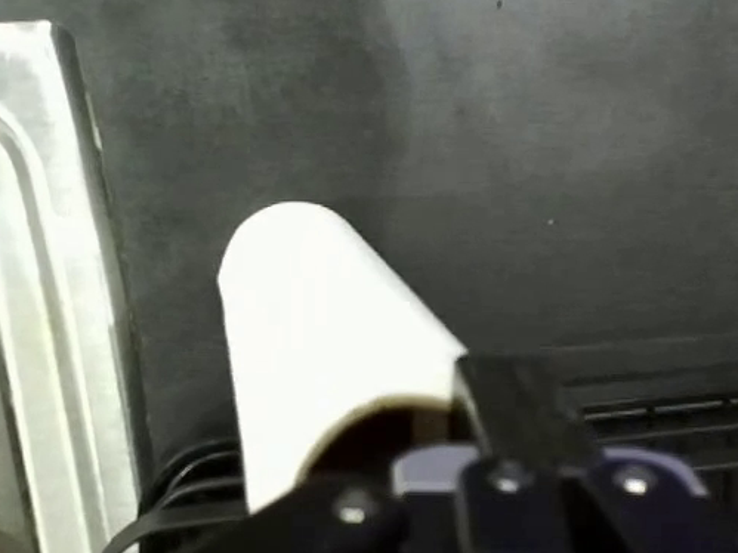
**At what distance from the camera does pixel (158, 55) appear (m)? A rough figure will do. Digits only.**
0.36

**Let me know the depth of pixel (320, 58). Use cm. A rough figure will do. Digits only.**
37

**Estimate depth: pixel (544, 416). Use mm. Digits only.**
146

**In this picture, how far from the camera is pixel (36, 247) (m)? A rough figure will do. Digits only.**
0.37

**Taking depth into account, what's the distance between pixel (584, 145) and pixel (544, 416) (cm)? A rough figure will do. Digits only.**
26

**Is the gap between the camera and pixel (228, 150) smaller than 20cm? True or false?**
False.

